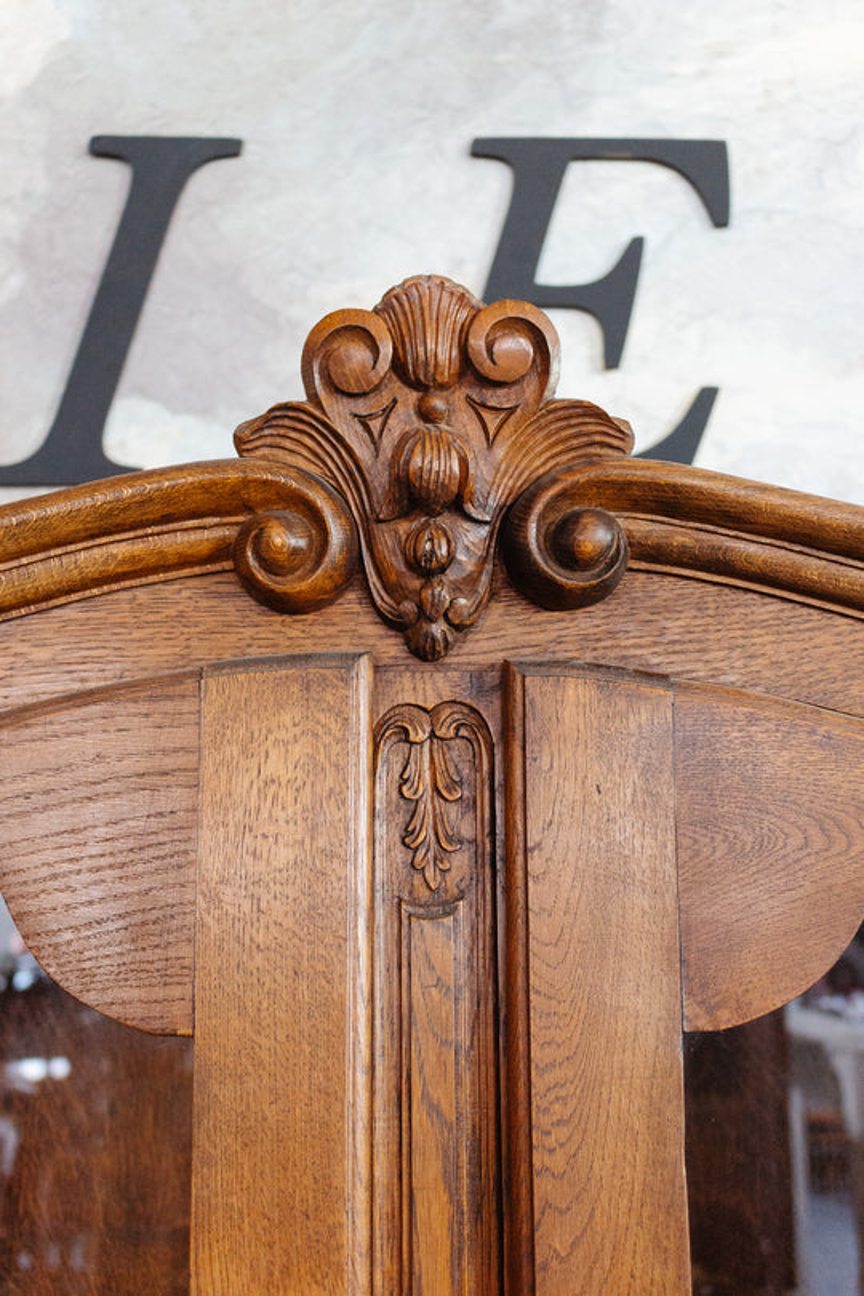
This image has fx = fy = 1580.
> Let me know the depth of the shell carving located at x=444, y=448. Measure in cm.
78.5
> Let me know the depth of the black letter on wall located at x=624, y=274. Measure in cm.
137.5
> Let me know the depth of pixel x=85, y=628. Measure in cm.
83.4
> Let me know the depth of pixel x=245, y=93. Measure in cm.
143.2
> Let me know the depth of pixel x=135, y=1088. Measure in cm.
80.0
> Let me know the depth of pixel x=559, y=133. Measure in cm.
141.1
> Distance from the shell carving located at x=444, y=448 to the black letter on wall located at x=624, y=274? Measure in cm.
65.3
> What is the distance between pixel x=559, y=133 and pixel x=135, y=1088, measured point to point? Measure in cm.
95.1
